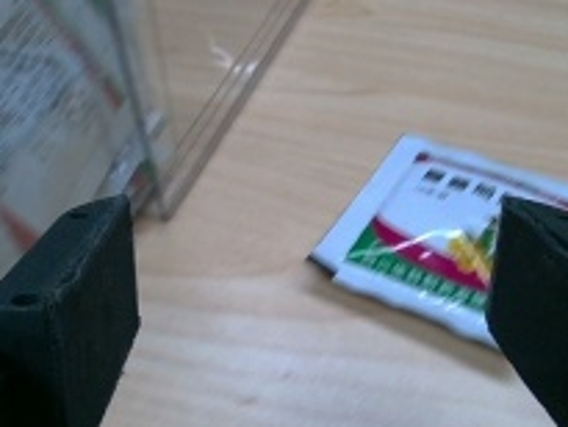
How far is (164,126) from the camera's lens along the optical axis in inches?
7.75

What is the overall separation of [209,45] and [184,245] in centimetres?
11.4

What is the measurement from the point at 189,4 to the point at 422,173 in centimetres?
16.1

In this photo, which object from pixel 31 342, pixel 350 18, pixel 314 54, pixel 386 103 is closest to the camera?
pixel 31 342

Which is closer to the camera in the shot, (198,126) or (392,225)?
(392,225)

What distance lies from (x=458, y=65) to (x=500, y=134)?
48 millimetres

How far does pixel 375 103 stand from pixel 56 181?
14.4 cm

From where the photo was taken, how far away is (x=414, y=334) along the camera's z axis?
186 millimetres

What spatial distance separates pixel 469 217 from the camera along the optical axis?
20.3 cm

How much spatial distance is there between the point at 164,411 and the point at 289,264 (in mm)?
63

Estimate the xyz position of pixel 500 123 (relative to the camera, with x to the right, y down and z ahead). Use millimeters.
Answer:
(88, -37, 249)

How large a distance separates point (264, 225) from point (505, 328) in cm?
12.6

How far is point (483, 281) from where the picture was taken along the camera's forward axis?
18.7 cm

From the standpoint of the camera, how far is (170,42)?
28.4cm

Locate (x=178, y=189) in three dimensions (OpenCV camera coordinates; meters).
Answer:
(-0.038, -0.009, 0.218)

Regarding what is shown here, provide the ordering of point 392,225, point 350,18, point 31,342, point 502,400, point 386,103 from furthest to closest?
1. point 350,18
2. point 386,103
3. point 392,225
4. point 502,400
5. point 31,342

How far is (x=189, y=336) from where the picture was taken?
0.611ft

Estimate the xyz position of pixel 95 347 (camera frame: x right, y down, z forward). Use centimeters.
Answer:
(-2.5, 1.8, 8.0)

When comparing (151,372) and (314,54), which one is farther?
(314,54)

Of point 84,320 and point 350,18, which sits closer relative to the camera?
point 84,320

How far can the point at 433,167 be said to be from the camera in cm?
22.1

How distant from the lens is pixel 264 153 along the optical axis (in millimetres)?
240

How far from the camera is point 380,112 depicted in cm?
25.5
